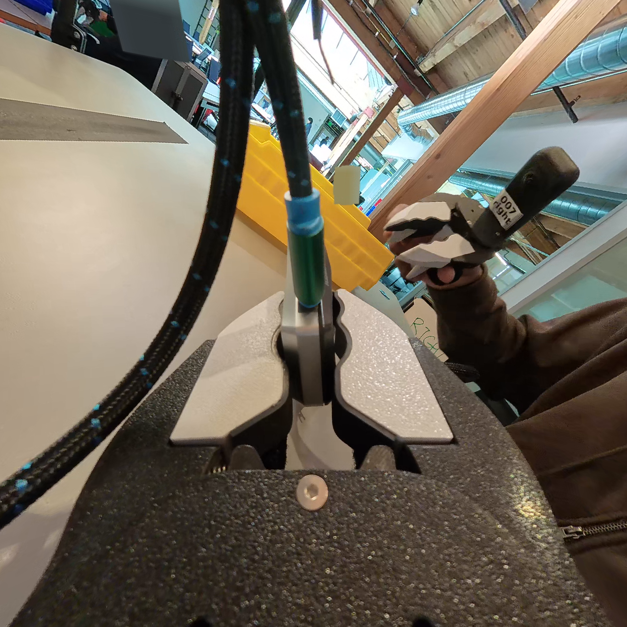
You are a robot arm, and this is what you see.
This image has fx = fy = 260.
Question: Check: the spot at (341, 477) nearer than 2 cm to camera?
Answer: no

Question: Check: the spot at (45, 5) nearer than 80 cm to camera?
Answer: no

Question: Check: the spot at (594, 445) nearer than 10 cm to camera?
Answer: no

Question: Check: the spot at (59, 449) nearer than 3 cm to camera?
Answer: no

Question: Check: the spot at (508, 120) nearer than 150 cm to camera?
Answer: no

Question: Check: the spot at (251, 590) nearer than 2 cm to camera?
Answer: no

